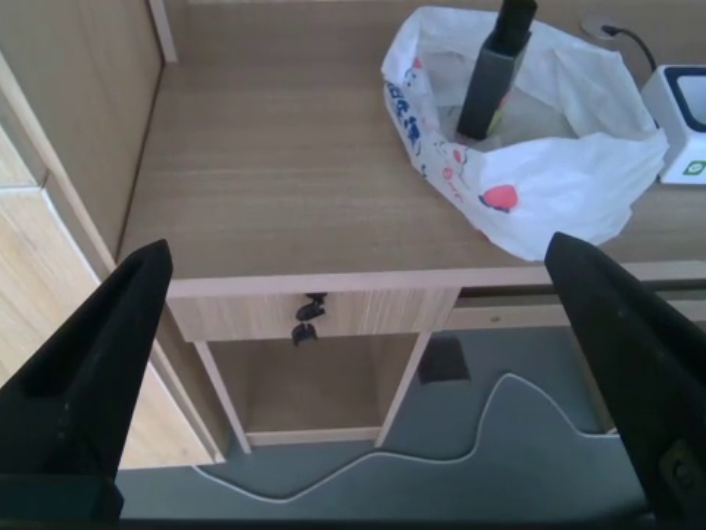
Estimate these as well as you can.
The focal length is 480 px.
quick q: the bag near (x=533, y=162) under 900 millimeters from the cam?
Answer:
yes
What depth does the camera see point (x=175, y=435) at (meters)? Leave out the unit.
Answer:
0.745
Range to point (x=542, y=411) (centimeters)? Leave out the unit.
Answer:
112.3
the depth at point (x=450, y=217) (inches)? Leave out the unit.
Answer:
19.0
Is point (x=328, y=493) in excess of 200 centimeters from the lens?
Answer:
no
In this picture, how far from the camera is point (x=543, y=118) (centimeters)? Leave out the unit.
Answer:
57.7
